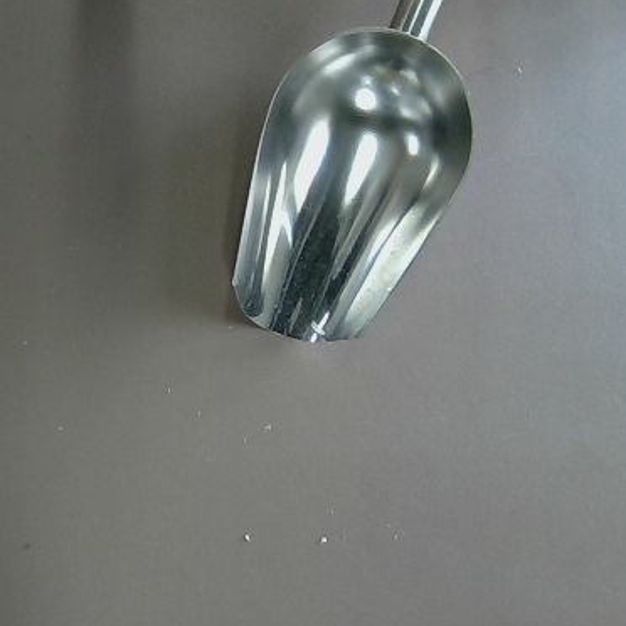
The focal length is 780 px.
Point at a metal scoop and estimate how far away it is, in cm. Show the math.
Position in the image: (362, 153)
Edges: (274, 98), (470, 142)
Size in the image = sqrt((470 - 274)^2 + (142 - 98)^2) = 201 px
Actual size ≈ 9.3 cm
Distance = focal length * actual size / size in the image = 780 * 9.3 / 201 = 36.1 cm
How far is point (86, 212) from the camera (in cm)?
37.2
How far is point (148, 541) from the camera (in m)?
0.378
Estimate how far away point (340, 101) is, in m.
0.358
